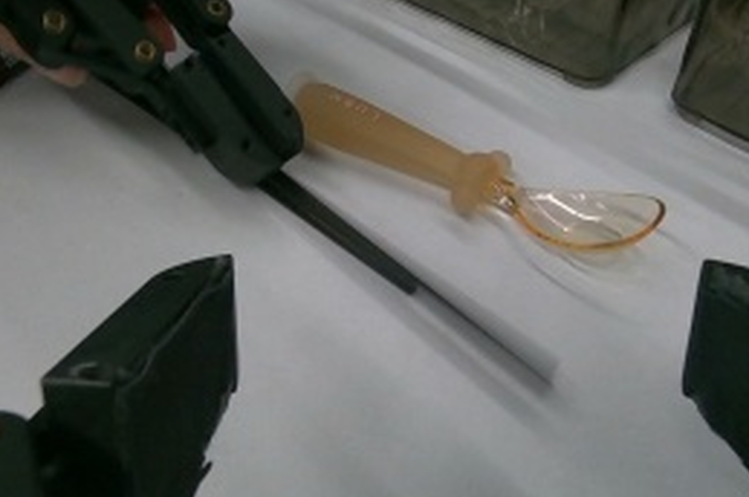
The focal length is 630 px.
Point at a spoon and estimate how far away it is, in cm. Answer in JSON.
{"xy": [585, 221], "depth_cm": 18.7}
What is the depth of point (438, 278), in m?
0.176
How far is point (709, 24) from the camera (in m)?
0.188
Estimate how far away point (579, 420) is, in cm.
14.6
